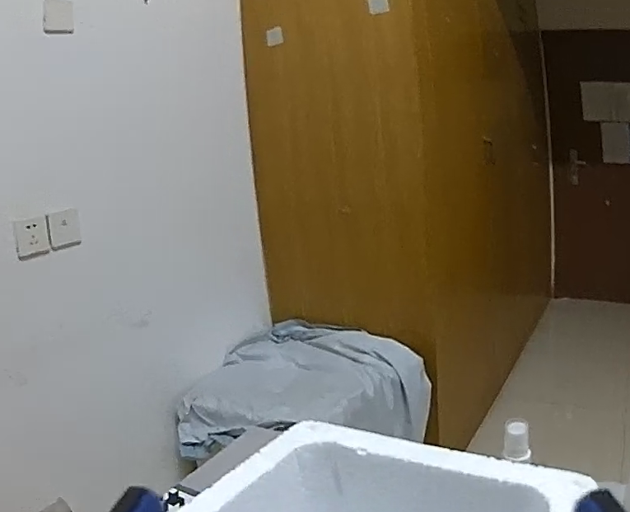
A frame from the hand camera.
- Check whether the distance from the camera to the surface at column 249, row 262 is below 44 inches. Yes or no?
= No.
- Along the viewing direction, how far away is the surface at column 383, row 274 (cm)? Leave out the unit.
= 147.3
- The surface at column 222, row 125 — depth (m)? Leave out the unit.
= 1.535
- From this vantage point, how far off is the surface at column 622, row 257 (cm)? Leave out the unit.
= 321.3
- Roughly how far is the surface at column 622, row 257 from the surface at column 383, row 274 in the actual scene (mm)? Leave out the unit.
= 2671
